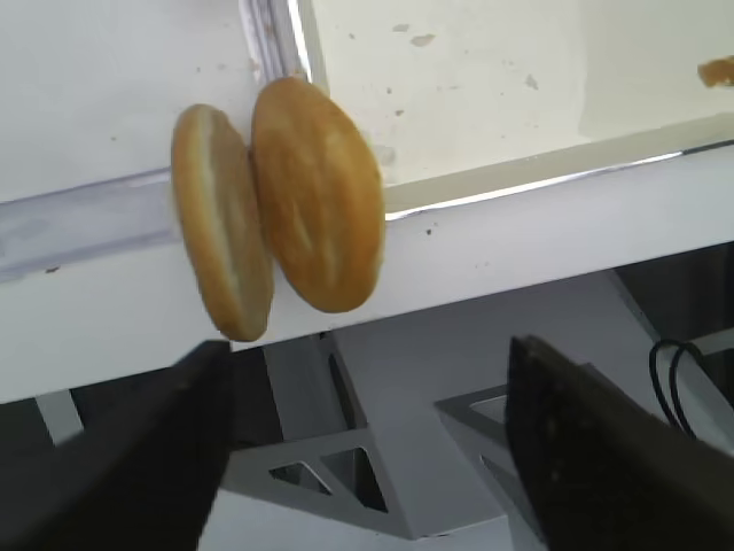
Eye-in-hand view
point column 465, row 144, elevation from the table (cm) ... 0.0
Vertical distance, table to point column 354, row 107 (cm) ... 0.0
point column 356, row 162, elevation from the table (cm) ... 9.0
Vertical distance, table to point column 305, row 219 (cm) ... 6.5
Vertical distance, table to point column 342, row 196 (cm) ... 9.0
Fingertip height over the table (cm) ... 17.0
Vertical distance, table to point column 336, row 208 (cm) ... 8.7
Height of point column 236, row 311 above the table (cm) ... 9.4
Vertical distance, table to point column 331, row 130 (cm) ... 8.4
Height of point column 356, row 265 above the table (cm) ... 9.0
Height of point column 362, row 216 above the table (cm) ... 9.3
